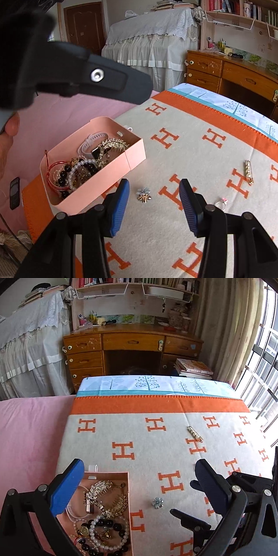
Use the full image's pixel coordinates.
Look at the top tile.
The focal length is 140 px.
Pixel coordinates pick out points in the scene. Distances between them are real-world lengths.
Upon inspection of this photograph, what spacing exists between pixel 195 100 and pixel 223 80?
0.795 m

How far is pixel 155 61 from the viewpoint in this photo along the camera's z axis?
1183 millimetres

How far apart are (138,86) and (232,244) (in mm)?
214

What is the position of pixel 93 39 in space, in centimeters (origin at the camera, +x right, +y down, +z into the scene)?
(-112.5, -229.7, 235.3)

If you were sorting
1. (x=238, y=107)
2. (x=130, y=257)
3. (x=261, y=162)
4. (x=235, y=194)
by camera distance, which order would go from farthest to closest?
(x=238, y=107), (x=261, y=162), (x=235, y=194), (x=130, y=257)

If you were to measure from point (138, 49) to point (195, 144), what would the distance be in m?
1.443

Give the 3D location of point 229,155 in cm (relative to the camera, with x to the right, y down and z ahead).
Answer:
(17.4, 3.1, 21.6)

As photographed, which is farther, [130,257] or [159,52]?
[159,52]

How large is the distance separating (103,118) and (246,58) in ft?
5.039

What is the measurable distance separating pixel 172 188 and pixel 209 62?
1086 millimetres

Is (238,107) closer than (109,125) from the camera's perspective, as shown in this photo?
No

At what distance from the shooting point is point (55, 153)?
9.49 inches

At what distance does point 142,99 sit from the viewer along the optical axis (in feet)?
0.248

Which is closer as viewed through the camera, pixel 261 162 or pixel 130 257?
pixel 130 257

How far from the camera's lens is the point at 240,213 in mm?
135

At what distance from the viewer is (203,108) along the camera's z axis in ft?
1.111

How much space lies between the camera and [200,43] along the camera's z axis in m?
1.019

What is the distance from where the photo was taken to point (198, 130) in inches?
10.91

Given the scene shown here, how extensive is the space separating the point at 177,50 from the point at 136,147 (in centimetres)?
122.7

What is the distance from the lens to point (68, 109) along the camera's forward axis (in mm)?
759

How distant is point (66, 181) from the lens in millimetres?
216

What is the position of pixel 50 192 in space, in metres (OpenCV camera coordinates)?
(-0.151, 0.086, 0.177)

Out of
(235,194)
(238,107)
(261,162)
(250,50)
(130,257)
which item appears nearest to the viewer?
(130,257)
